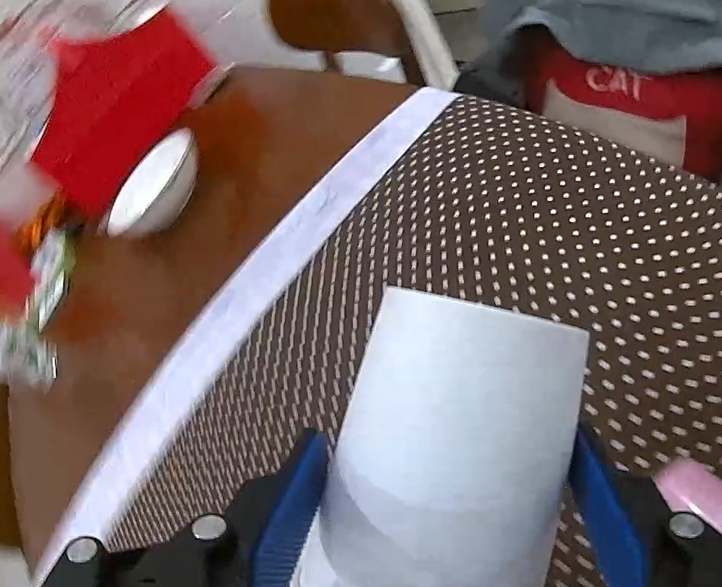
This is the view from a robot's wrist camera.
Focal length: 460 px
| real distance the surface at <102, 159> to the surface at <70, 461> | 588 mm. |
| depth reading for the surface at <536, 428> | 86 mm. |
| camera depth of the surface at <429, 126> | 415 mm. |
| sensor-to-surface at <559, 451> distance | 88 mm. |
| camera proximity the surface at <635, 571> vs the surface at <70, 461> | The surface at <635, 571>. |
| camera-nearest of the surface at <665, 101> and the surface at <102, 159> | The surface at <665, 101>. |
